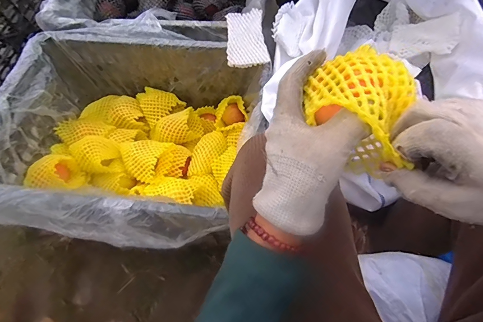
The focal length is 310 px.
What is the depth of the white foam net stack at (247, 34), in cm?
61.5
